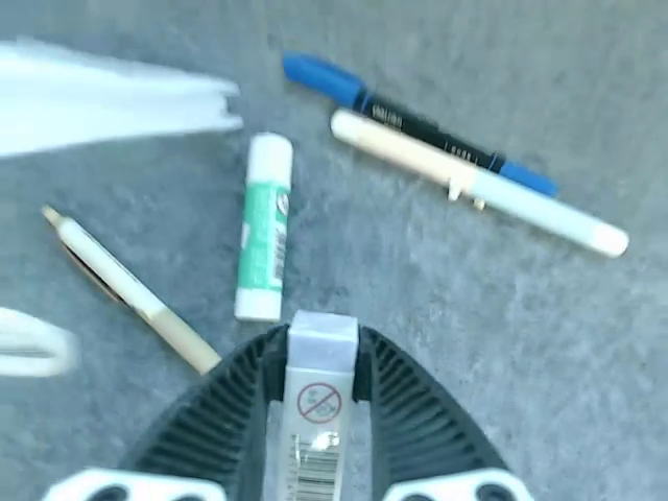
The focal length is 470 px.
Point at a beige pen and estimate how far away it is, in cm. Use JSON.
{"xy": [129, 293], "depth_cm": 21.0}
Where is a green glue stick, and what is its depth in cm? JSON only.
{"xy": [261, 223], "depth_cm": 20.3}
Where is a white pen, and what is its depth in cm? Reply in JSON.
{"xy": [480, 183], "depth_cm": 21.2}
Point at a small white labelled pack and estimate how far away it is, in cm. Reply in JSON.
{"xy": [317, 397], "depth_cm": 11.7}
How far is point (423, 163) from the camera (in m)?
0.215
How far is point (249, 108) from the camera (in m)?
0.234
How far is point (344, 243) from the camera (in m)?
0.218
